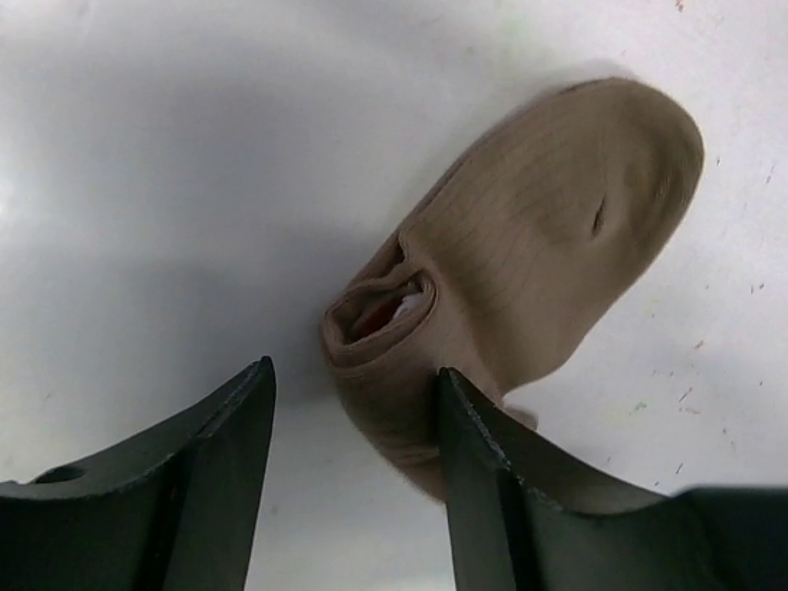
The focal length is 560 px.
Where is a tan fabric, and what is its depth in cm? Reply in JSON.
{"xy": [547, 218], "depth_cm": 17.5}
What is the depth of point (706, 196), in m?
0.212
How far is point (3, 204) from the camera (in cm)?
11.8
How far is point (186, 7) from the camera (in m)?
0.117
